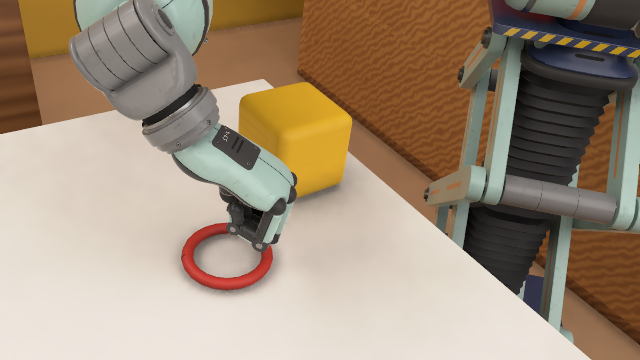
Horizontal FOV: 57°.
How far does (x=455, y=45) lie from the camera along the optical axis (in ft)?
5.996

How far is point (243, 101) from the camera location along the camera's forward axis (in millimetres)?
666

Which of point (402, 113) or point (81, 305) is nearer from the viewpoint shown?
point (81, 305)

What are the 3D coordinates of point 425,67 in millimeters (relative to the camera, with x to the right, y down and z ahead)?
(350, -373, 1960)

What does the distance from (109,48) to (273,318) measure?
10.81 inches

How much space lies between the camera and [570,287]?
5.644 feet

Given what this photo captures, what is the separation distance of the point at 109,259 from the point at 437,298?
1.072 ft

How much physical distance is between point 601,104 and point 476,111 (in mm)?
247

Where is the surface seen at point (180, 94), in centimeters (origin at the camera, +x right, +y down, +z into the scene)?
(-10.7, -6.6, 45.3)

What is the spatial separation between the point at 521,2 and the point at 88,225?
602 millimetres

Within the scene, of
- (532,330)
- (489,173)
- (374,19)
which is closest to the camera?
(532,330)

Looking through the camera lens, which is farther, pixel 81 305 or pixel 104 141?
pixel 104 141

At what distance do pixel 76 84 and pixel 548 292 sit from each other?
196.6 centimetres

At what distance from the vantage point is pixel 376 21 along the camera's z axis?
209.6 centimetres

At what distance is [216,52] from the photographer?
270.1 centimetres

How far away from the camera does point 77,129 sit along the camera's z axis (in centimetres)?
75.1

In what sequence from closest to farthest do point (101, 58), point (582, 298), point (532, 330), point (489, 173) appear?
point (101, 58) < point (532, 330) < point (489, 173) < point (582, 298)

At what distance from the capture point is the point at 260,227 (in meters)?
0.516

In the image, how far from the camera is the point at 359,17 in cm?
216.7

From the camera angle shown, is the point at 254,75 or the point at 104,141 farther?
the point at 254,75

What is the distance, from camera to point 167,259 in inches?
23.21

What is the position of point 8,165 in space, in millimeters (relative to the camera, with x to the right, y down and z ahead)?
(-358, -17, 678)

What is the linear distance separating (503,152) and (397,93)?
1289 mm
